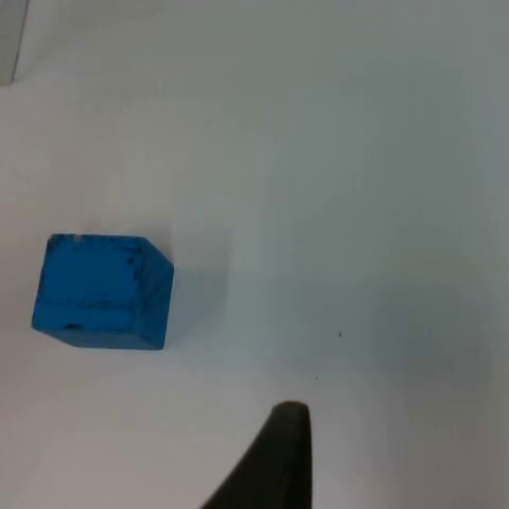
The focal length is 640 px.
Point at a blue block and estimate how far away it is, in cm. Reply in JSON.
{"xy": [104, 288], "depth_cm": 32.0}
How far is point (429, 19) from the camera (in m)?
0.423
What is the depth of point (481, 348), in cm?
35.3
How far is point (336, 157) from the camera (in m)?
0.394
